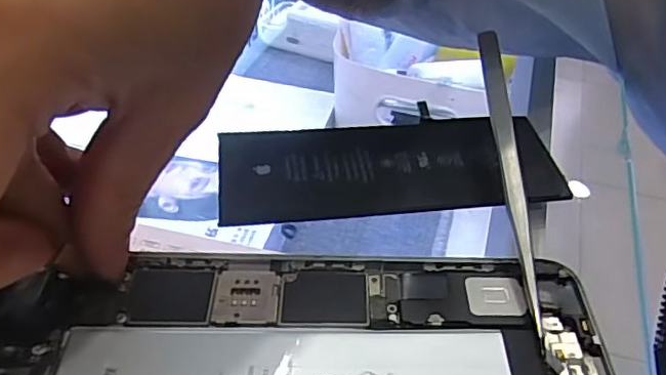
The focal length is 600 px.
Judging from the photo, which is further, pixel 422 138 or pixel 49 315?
pixel 422 138

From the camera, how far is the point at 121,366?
0.148 metres

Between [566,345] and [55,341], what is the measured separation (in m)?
0.130

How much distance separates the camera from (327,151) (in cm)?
21.7

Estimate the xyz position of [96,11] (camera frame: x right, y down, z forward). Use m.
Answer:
(-0.040, -0.030, 0.108)

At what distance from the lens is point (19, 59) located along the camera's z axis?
3.97 inches

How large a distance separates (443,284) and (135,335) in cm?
8.3

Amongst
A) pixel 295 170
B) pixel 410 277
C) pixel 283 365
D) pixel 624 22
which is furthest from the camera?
pixel 624 22

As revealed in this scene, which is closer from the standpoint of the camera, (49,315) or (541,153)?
(49,315)

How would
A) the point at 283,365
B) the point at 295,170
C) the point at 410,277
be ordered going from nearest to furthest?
the point at 283,365, the point at 410,277, the point at 295,170

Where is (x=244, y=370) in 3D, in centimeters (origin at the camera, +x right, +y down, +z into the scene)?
(-2.1, 4.5, 14.7)

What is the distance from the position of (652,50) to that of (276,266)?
0.637 ft

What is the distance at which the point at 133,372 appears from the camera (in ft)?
0.481

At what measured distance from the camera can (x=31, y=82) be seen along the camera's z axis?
0.103 m

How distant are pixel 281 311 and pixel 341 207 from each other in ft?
0.156

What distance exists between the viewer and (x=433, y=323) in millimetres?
159

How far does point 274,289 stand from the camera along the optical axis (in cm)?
16.7

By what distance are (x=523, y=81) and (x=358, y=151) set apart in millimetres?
112

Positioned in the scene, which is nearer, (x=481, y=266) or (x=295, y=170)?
(x=481, y=266)

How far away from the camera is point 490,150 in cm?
21.9

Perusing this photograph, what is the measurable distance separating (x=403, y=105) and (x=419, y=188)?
1.413 ft

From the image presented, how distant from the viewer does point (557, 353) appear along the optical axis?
15.1 cm

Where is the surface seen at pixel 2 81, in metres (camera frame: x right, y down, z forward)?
(-0.052, -0.016, 0.100)
